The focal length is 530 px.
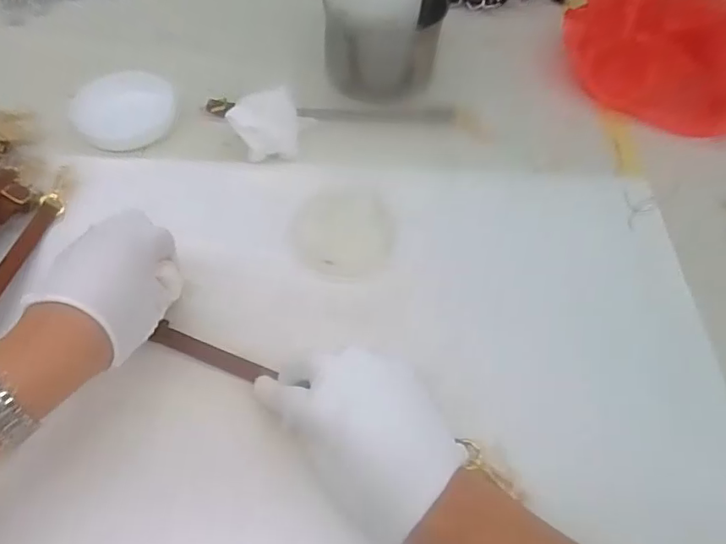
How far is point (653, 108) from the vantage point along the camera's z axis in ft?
2.183

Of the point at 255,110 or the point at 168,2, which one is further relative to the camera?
the point at 168,2

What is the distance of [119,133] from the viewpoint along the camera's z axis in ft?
1.847

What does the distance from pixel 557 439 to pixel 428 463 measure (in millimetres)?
157

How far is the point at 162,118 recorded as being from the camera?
586 millimetres

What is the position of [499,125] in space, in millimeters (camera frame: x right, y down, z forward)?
(154, -168, 624)

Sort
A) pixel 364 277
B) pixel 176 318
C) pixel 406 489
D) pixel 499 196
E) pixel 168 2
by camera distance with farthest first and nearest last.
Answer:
pixel 168 2 → pixel 499 196 → pixel 364 277 → pixel 176 318 → pixel 406 489

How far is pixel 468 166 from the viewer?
56.8 cm

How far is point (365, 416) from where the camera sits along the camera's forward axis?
372 mm

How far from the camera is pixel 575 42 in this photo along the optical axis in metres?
0.684

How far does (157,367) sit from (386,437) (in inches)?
7.51

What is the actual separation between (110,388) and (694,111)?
699mm

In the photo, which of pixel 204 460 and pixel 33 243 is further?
pixel 33 243

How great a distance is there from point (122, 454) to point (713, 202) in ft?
2.035

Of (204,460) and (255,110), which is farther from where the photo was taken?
(255,110)

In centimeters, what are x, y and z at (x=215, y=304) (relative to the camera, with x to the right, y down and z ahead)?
(-13.3, 2.9, 46.7)

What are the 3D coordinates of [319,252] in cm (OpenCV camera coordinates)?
(-4.3, -1.8, 50.6)

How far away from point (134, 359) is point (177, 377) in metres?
0.038

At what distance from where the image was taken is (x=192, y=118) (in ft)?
1.949

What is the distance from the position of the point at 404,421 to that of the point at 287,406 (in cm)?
8.3

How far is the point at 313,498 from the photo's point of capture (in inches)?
14.60

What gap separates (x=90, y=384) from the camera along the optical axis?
1.300 feet

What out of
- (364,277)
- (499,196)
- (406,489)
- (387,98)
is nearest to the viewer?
(406,489)
